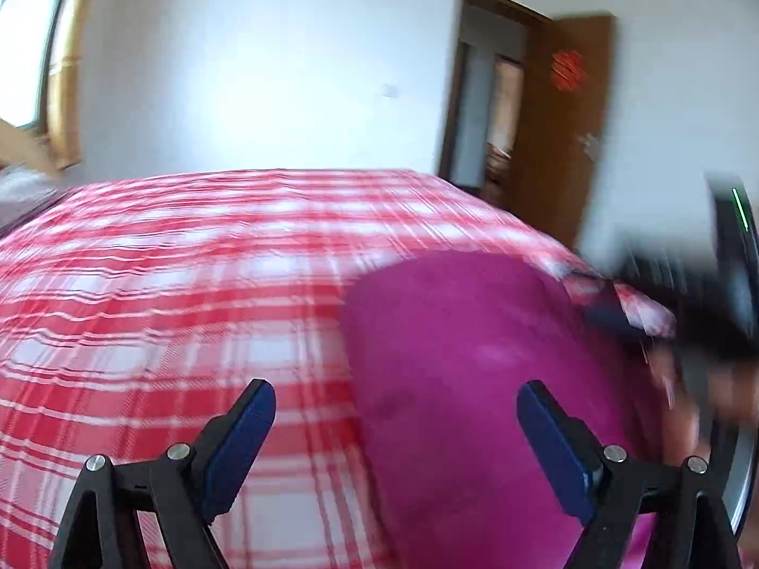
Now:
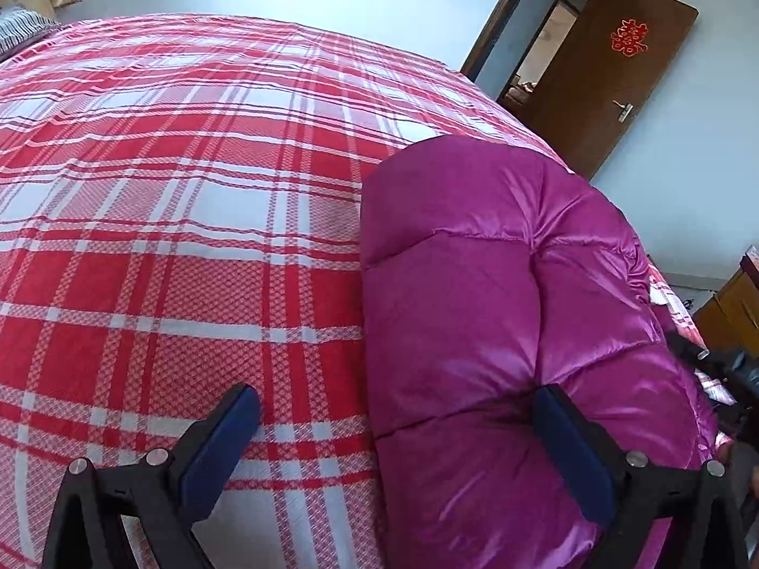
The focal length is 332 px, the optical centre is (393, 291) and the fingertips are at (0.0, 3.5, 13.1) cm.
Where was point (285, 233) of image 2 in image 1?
[308, 365]
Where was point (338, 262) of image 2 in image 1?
[344, 376]
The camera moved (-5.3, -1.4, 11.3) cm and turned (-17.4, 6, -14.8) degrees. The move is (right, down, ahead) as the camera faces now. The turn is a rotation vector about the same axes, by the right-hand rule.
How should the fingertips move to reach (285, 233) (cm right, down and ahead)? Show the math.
Same point in image 1: (308, 365)
Lens distortion: too large to triangulate
Depth by eye ~ 16.7 cm
Right of the camera ~ -5.7 cm
Down from the camera ~ -3.0 cm
From the fingertips = (right, down, depth) - fingertips = (-5.7, -3.0, 16.7) - (0.0, 3.5, 13.1) = (-5.7, -6.5, 3.6) cm
Between the fingers? no
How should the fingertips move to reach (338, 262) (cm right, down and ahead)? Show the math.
Same point in image 1: (344, 376)
Lens distortion: too large to triangulate
Depth by eye ~ 16.8 cm
Right of the camera = (x - centre x) * depth / focal length = (338 - 393) * 16.8 / 332 = -2.8 cm
Down from the camera = (y - centre y) * depth / focal length = (262 - 291) * 16.8 / 332 = -1.5 cm
From the fingertips = (right, down, depth) - fingertips = (-2.8, -1.5, 16.8) - (0.0, 3.5, 13.1) = (-2.8, -5.0, 3.7) cm
Between the fingers? no
